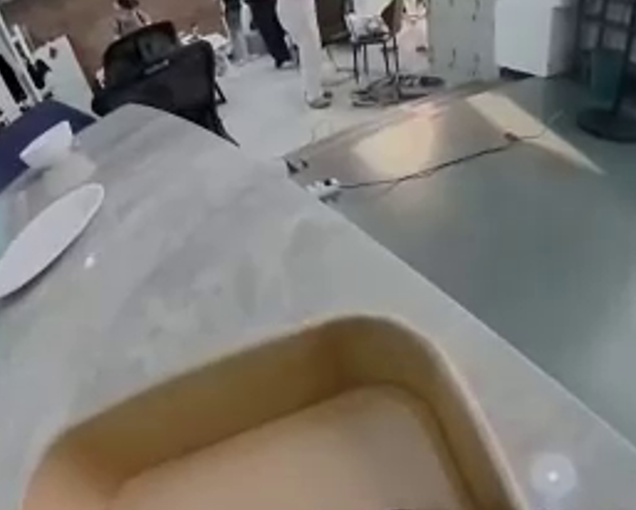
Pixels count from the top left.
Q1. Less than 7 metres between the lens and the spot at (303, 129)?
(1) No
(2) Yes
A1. (2) Yes

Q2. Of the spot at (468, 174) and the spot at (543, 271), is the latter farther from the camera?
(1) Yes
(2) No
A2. (2) No

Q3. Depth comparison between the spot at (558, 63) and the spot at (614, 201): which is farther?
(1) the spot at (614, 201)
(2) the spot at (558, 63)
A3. (2) the spot at (558, 63)

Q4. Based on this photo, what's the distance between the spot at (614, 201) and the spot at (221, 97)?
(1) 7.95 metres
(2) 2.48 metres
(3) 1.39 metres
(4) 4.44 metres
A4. (4) 4.44 metres

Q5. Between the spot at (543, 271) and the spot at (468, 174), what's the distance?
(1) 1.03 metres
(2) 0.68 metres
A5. (2) 0.68 metres

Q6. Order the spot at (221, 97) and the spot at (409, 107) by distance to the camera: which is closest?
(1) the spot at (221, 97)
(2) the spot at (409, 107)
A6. (2) the spot at (409, 107)

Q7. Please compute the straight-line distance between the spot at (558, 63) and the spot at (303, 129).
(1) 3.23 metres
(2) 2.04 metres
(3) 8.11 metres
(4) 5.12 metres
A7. (2) 2.04 metres

